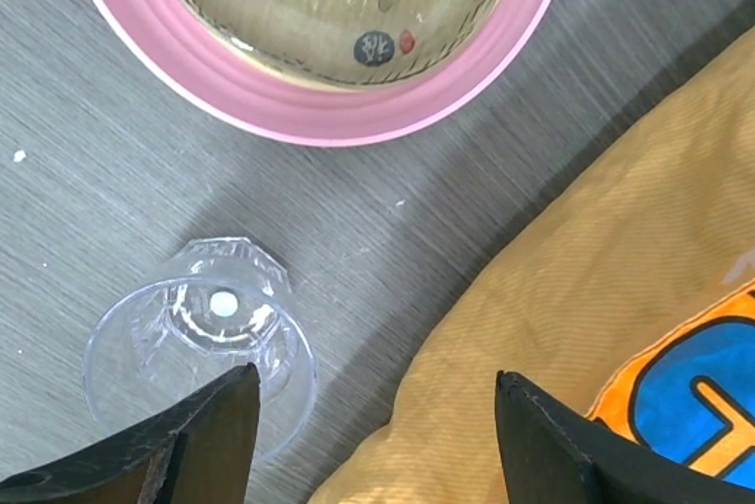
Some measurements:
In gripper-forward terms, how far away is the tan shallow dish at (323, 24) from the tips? Around 0.164m to go.
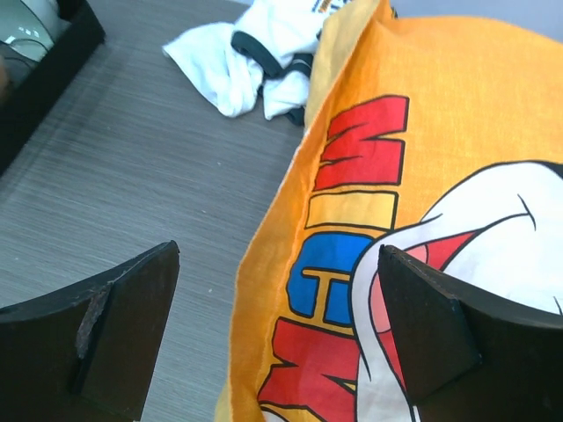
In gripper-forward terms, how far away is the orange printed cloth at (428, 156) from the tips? Around 0.095m to go.
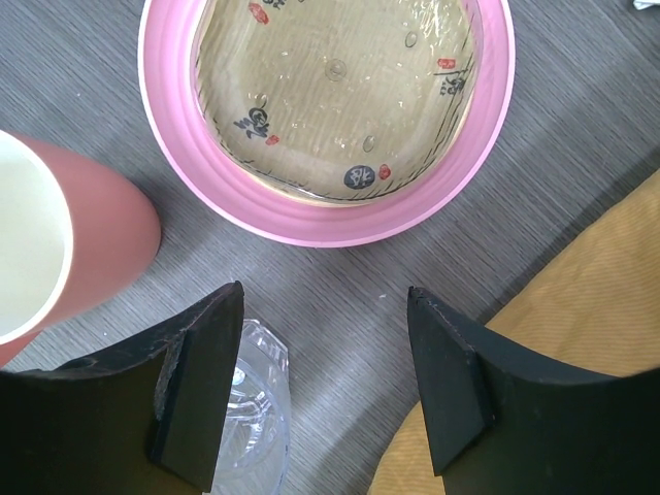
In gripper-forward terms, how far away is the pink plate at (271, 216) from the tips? Around 0.072m to go.
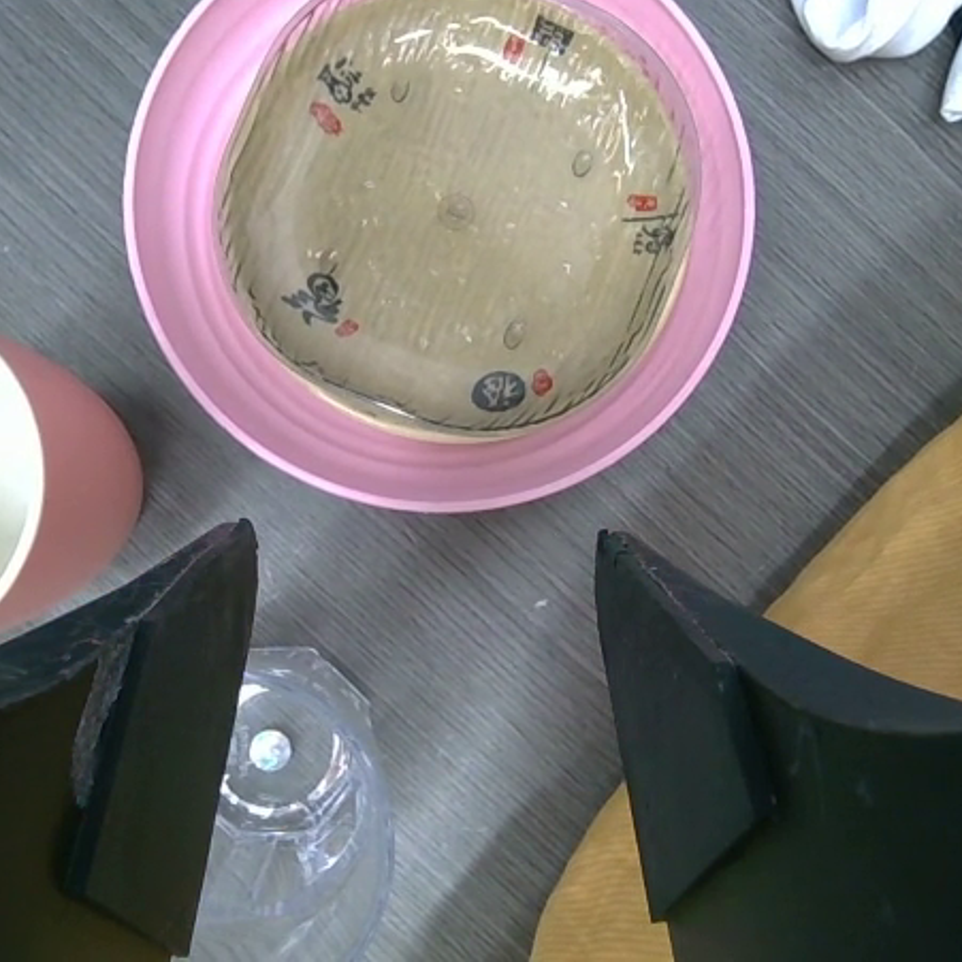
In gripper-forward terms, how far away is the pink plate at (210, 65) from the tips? Around 0.185m to go.
